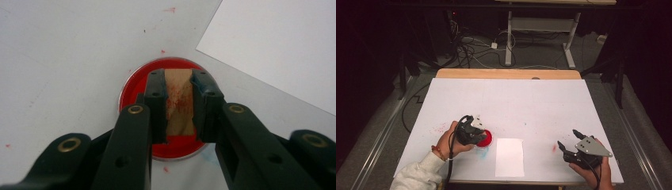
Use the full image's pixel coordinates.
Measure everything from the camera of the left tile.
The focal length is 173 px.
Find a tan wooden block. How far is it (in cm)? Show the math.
Pixel: (179, 99)
Edge pixels: (179, 68), (181, 136)
Size in pixels = sqrt((181 - 179)^2 + (136 - 68)^2) = 68 px
Real size: about 4.2 cm
Distance from the camera = focal length * real size / size in pixels = 173 * 4.2 / 68 = 10.7 cm
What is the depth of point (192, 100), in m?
0.105
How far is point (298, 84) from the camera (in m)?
0.140
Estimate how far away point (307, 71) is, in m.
0.141
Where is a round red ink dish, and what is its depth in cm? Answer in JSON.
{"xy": [132, 93], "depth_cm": 13.6}
